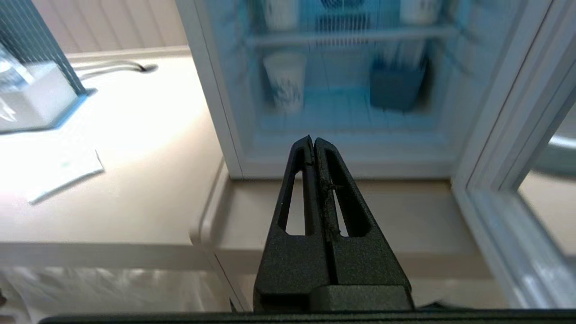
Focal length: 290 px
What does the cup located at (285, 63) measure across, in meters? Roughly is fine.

Best guess: 0.06 m.

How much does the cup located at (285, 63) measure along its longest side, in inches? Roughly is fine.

Approximately 4 in.

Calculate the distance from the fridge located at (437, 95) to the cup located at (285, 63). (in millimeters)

My estimate is 248 mm.

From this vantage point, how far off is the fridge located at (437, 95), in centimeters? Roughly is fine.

Roughly 45 cm from the viewpoint.

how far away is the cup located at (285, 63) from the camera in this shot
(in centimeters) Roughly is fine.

The cup located at (285, 63) sits about 49 cm away.

